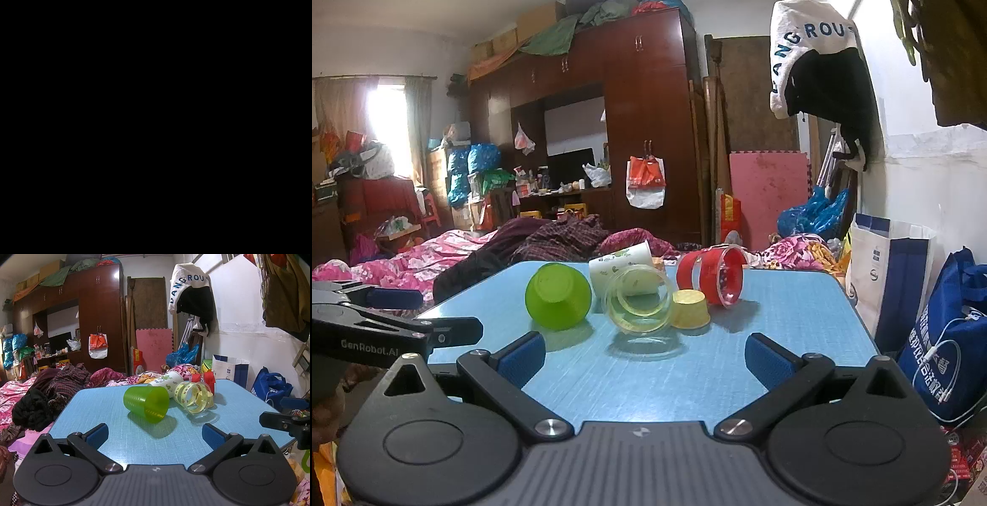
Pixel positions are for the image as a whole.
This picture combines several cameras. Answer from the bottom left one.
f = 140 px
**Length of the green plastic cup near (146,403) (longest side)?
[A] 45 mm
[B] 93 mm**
[B] 93 mm

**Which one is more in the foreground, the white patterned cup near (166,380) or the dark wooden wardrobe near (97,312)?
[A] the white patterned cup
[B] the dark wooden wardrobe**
[A] the white patterned cup

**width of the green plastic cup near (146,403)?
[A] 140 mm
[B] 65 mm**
[B] 65 mm

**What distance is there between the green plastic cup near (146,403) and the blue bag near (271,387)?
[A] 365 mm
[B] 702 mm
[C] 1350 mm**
[B] 702 mm

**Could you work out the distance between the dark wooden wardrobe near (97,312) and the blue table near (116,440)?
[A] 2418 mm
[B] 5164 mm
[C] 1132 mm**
[A] 2418 mm

